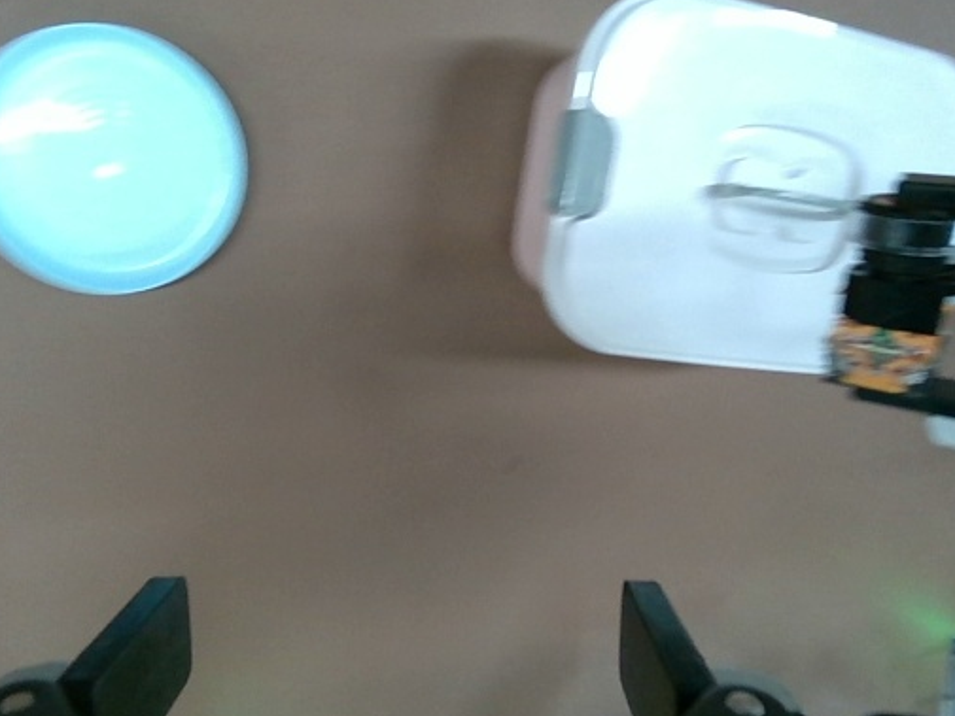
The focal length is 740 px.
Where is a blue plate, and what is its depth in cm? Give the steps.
Pixel: (97, 148)
Endpoints: (98, 23), (98, 293)
Span in the image = 293 - 23 = 270 px
Actual span ≈ 18.6 cm
Depth = focal length × actual span / span in the image = 740 × 18.6 / 270 = 51.0 cm
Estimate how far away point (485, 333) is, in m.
0.635
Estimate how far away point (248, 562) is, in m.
0.627
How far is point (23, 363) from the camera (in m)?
0.544
